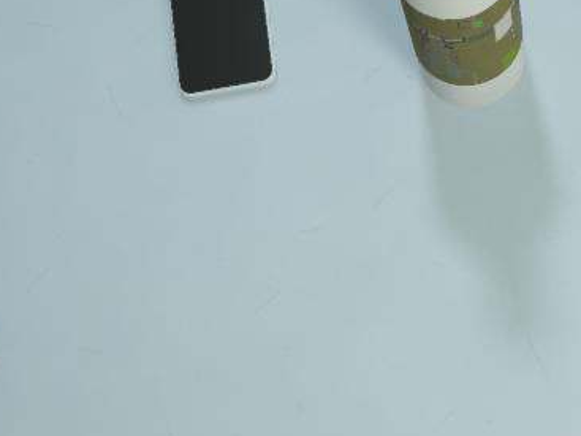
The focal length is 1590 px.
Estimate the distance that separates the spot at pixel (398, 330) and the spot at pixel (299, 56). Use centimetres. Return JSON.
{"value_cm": 21.8}
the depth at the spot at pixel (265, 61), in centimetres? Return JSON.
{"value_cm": 115.3}
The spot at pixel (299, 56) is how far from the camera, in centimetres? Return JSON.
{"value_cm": 115.8}
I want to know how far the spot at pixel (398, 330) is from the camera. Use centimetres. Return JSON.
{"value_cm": 108.4}
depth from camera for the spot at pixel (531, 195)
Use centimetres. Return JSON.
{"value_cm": 109.5}
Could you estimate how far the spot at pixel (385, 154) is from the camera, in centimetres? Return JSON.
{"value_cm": 112.3}
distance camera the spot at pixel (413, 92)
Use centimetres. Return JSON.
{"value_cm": 113.3}
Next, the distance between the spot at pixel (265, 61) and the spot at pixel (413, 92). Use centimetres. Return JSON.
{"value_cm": 11.0}
